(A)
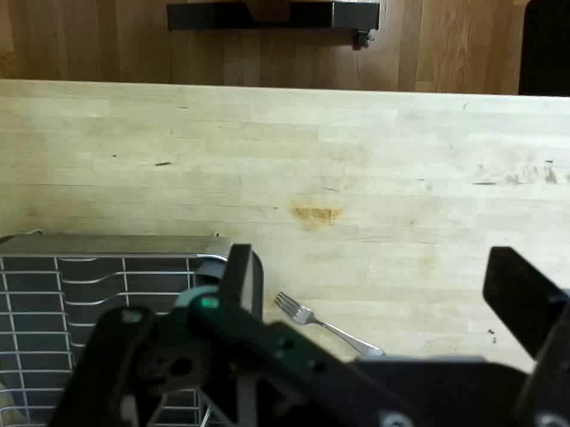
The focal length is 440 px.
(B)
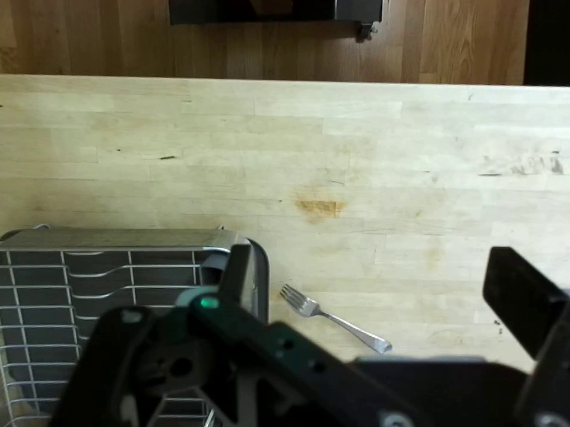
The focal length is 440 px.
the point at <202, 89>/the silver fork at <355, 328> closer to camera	point at <202, 89>
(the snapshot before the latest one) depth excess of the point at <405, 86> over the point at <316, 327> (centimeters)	77.5
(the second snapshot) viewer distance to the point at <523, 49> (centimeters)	139.3
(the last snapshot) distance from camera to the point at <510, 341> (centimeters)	66.8
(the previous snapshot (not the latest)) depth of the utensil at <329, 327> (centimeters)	65.8
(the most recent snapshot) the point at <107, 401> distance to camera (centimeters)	8.1
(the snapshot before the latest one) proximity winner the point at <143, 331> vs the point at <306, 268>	point at <143, 331>
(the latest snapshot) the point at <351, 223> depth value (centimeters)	62.1
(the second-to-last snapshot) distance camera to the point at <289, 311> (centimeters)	64.4
